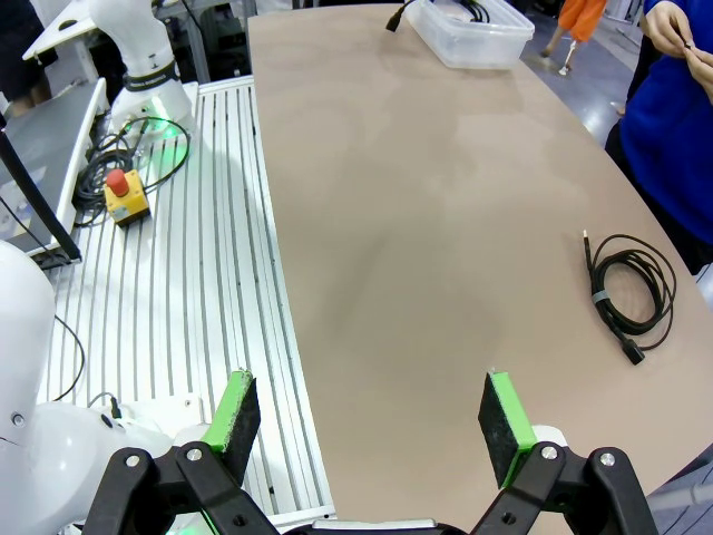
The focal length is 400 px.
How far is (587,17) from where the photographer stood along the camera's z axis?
2.069m

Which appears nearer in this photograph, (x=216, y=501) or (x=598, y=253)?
(x=216, y=501)

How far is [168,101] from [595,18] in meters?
2.851

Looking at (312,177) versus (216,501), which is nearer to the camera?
(216,501)

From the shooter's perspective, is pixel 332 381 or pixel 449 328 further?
pixel 449 328

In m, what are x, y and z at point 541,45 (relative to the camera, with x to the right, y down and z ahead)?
(1.531, -1.924, 2.726)

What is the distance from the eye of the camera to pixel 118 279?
621 millimetres

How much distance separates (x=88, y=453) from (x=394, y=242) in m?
0.399

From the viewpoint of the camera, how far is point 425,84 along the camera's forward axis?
692 mm

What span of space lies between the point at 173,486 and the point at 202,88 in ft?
3.549

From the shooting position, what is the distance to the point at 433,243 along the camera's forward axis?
49.2cm

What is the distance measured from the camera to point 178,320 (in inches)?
23.03

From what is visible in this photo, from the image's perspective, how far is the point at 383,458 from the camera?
1.170ft

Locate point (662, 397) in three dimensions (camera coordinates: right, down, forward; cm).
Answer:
(37.8, 15.1, 38.3)

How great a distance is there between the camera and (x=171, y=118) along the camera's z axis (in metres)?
0.812

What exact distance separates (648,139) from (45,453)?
0.975m

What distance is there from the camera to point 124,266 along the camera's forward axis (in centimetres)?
63.4

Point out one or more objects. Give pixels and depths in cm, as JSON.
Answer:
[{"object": "table", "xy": [446, 223], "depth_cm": 51.0}]
